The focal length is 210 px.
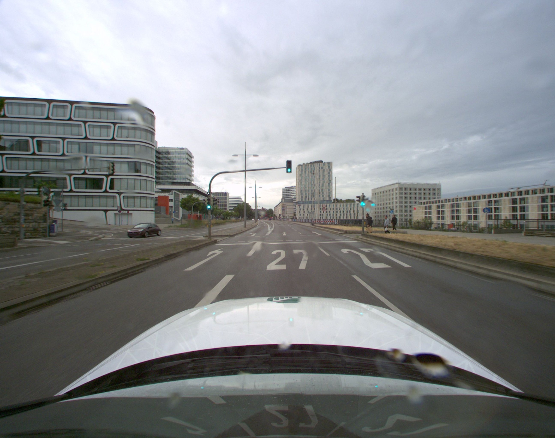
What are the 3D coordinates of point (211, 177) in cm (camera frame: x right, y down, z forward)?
(-557, -315, 1661)

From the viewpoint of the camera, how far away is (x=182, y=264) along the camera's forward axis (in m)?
7.45

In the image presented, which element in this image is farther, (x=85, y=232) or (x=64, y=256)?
(x=85, y=232)

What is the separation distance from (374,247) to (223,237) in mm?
11830

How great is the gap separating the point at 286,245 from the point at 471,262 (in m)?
7.80

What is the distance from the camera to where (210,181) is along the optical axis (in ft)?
54.7

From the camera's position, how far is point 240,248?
11.0 meters

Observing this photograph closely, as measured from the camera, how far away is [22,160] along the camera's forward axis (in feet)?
132

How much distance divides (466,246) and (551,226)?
2535 centimetres

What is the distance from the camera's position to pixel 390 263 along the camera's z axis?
6.65 metres

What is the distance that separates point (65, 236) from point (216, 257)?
20.4m

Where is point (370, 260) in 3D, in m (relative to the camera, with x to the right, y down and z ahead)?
(3.12, 1.46, 7.26)

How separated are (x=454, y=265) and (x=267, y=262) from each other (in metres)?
5.80

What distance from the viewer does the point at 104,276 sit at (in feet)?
17.6

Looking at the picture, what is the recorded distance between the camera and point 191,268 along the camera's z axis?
22.1ft

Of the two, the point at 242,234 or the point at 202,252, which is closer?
the point at 202,252

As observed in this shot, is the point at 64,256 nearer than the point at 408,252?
No

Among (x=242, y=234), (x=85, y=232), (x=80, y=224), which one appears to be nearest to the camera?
(x=242, y=234)

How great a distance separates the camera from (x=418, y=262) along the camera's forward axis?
6.76m

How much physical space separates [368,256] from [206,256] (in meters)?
6.59

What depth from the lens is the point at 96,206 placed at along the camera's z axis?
41.7 metres

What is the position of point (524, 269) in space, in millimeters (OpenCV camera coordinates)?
(5665, 1196, 4847)

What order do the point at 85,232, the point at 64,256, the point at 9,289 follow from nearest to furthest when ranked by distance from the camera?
the point at 9,289
the point at 64,256
the point at 85,232
